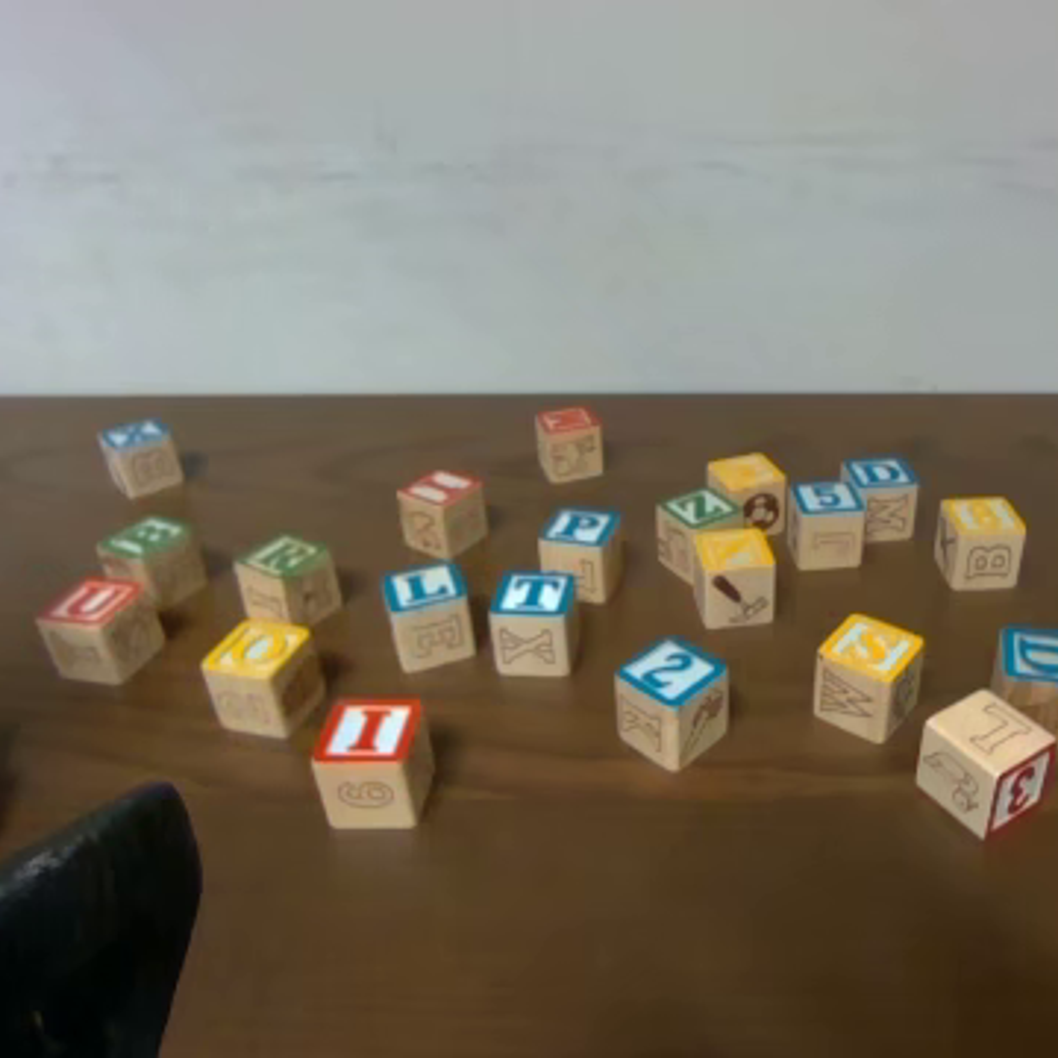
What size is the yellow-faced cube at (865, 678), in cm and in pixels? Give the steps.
Actual size ≈ 4.2 cm
Endpoints: (845, 731), (888, 624)
Size in the image = √((888 − 845)² + (731 − 624)²) = 115 px
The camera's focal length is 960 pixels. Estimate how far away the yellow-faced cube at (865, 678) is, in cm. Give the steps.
Depth = focal length × actual size ÷ size in the image = 960 × 4.2 ÷ 115 = 35.1 cm
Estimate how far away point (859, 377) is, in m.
0.620
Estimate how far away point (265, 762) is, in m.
0.344
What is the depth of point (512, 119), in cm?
54.5
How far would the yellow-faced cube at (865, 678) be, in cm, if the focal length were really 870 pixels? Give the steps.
Depth = focal length × actual size ÷ size in the image = 870 × 4.2 ÷ 115 = 31.8 cm
